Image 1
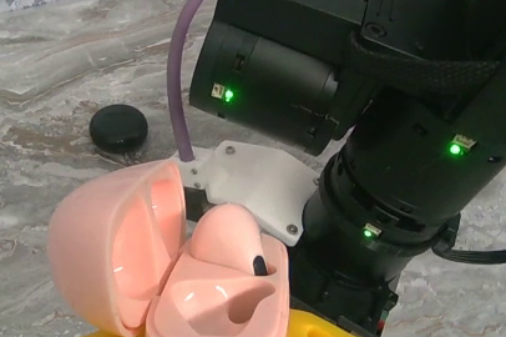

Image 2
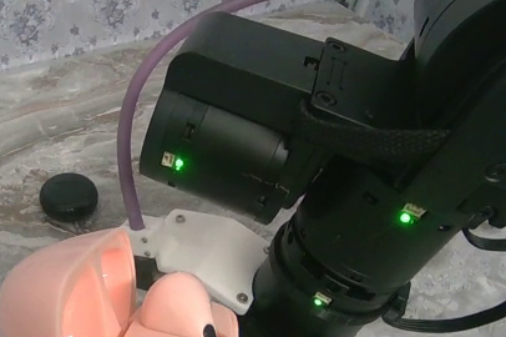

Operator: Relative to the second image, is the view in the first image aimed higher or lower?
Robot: Lower
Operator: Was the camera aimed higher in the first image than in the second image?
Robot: No
